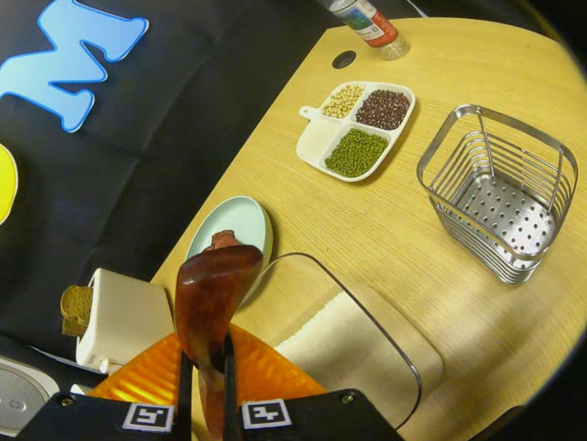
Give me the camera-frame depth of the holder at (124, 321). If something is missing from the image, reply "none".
35.1 centimeters.
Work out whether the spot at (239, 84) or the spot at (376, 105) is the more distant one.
The spot at (239, 84).
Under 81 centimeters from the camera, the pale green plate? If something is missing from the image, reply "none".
Yes.
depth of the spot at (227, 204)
47.8 centimeters.
